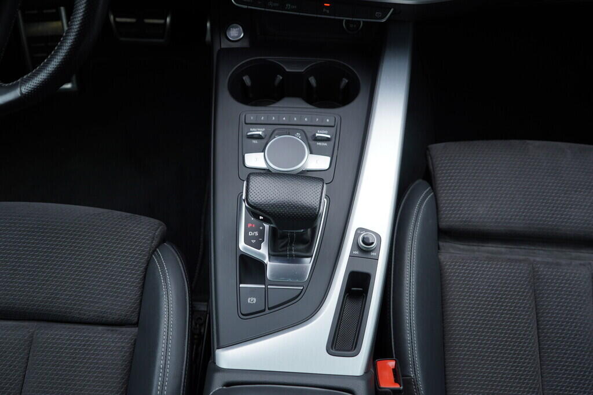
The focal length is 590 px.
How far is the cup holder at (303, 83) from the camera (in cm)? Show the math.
Edge pixels: (227, 81), (359, 85)
Physical size: about 21.2 cm
Apparent size = sqrt((359 - 227)^2 + (85 - 81)^2) = 132 px
Distance from the camera = focal length * physical size / apparent size = 590 * 21.2 / 132 = 94.8 cm
